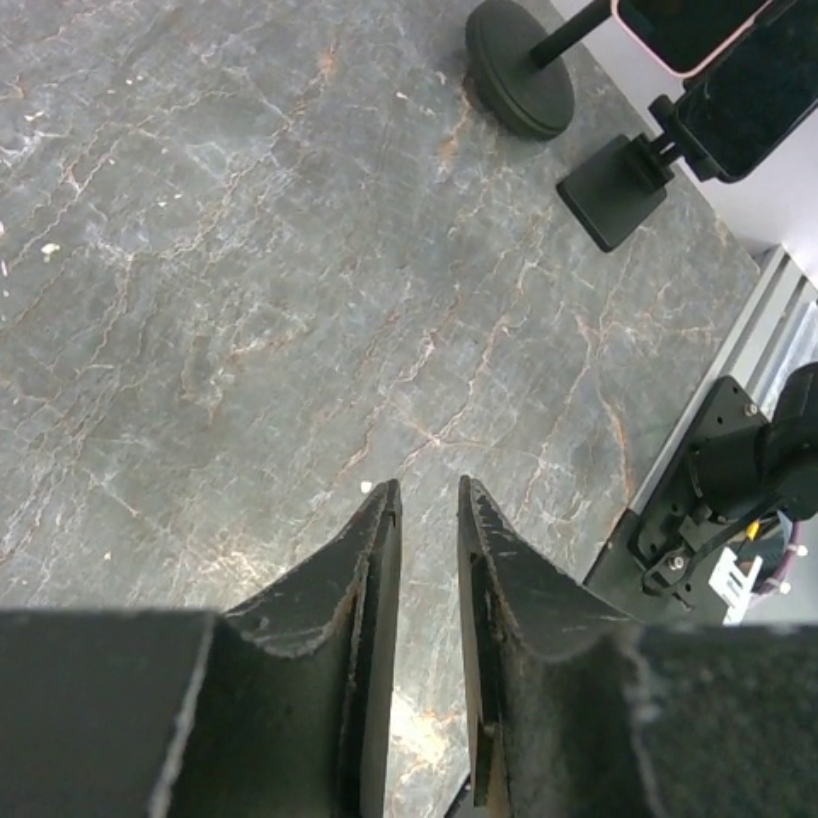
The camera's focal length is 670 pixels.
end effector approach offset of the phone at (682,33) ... 354 mm.
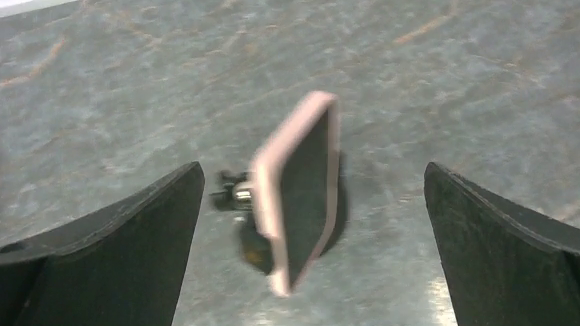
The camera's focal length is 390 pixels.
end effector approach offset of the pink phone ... 35 mm.
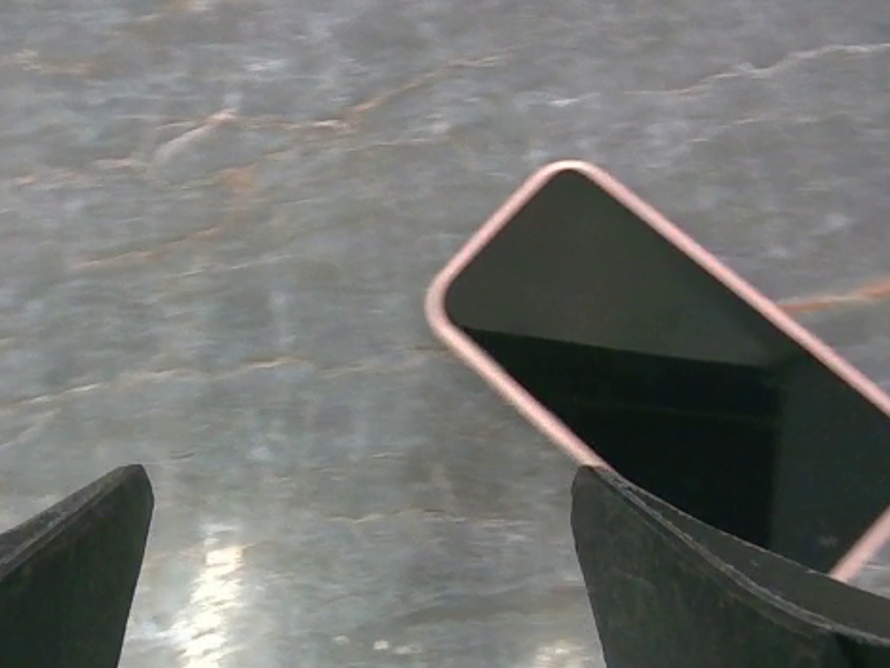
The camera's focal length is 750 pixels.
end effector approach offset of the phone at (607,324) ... 87 mm.
